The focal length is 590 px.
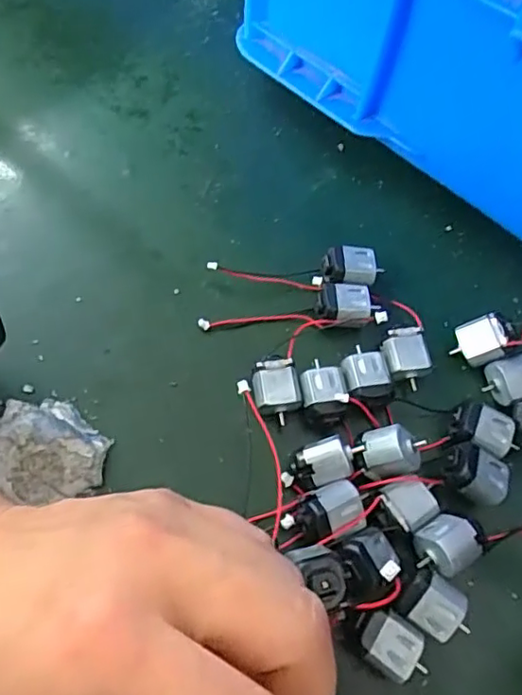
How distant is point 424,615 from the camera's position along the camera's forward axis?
22.2 centimetres

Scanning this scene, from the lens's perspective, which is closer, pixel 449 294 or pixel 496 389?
pixel 496 389

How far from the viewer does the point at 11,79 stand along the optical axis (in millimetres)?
346

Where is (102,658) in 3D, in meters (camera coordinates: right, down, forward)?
(-0.030, 0.059, 0.117)

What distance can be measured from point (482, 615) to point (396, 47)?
0.239 meters

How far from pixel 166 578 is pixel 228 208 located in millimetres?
212

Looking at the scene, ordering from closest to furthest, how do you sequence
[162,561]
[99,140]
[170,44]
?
[162,561] < [99,140] < [170,44]

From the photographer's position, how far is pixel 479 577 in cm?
24.4

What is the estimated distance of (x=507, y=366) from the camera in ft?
0.858

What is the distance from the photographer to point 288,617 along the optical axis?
0.445ft

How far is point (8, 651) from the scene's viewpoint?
0.124 metres

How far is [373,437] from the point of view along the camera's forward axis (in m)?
0.244

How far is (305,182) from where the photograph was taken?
12.32 inches

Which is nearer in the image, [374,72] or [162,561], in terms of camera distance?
[162,561]

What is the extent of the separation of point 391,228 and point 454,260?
0.035 m

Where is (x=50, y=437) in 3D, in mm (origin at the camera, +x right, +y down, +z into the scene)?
(-89, 37, 251)

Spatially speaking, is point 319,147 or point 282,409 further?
point 319,147

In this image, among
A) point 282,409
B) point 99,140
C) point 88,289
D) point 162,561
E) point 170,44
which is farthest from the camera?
point 170,44

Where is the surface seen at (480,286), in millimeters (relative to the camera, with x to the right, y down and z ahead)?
(107, -31, 293)

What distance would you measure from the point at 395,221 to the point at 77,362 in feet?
0.567

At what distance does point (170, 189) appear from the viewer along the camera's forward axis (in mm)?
309

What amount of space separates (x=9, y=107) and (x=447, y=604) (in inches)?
13.30

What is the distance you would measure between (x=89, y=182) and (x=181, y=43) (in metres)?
0.118
